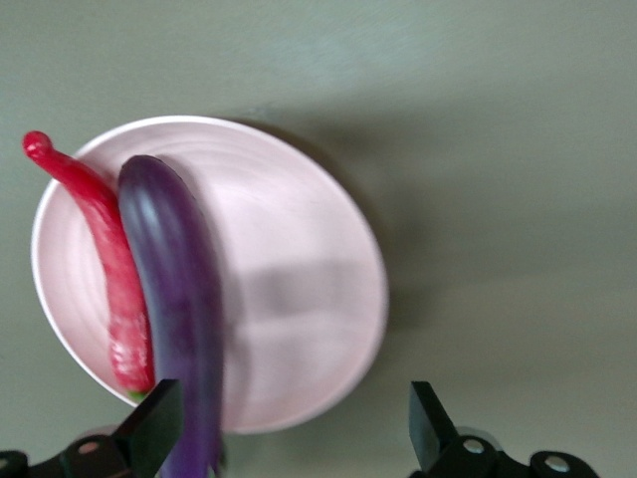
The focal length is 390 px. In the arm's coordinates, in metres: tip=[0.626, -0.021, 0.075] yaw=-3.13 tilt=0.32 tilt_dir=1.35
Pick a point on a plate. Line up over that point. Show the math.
Plate: pixel (304, 278)
Going straight down, the gripper lands at: (312, 299)
Error right in the image ≈ -0.005 m
Error up in the image ≈ 0.014 m
Image right, in the arm's axes = (cos(yaw), sin(yaw)) = (cos(-3.13), sin(-3.13)) = (-1.000, -0.012)
Image up, in the arm's axes = (-sin(yaw), cos(yaw)) = (0.012, -1.000)
Move = error right × image right + error up × image up = -0.005 × (-1.000, -0.012) + 0.014 × (0.012, -1.000) = (0.005, -0.014) m
Goal = tip + move = (0.626, -0.021) + (0.005, -0.014) = (0.631, -0.035) m
Distance to move = √(0.005² + (-0.014)²) = 0.015 m
Lined up before the move (within 0.02 m)? 0.015 < 0.02, so yes
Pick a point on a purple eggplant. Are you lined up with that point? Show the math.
Purple eggplant: pixel (166, 231)
Going straight down, the gripper lands at: (312, 299)
Error right in the image ≈ -0.064 m
Error up in the image ≈ 0.058 m
Image right, in the arm's axes = (cos(yaw), sin(yaw)) = (cos(-3.13), sin(-3.13)) = (-1.000, -0.012)
Image up, in the arm's axes = (-sin(yaw), cos(yaw)) = (0.012, -1.000)
Move = error right × image right + error up × image up = -0.064 × (-1.000, -0.012) + 0.058 × (0.012, -1.000) = (0.065, -0.057) m
Goal = tip + move = (0.626, -0.021) + (0.065, -0.057) = (0.691, -0.078) m
Distance to move = √(0.065² + (-0.057)²) = 0.086 m
Lined up (within 0.02 m)? 0.086 ≥ 0.02, so no
